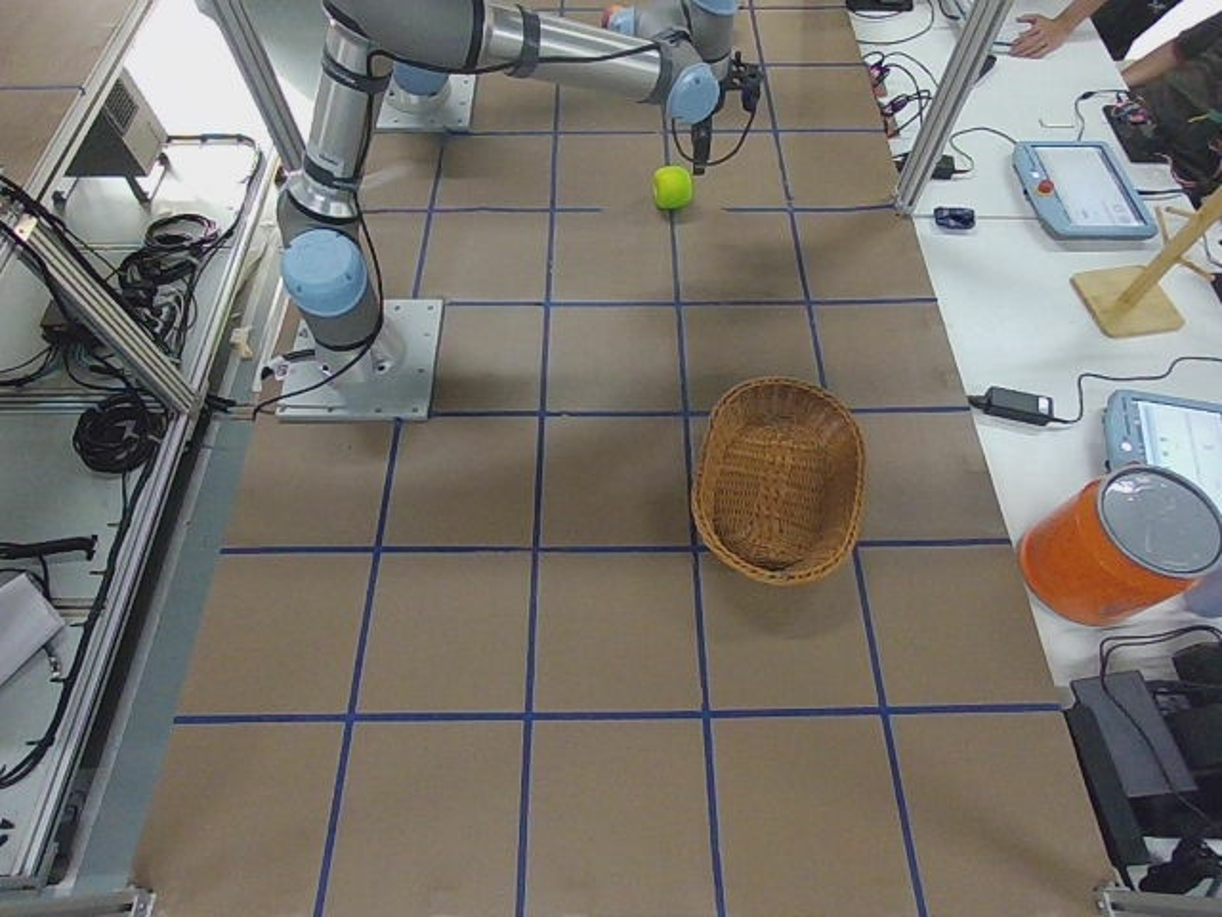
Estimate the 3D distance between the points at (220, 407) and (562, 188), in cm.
135.6
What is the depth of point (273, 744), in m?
0.930
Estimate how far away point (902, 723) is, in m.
0.935
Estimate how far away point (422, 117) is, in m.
1.552
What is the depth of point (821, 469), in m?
1.107
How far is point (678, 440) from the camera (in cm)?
115.5
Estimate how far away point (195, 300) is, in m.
2.159
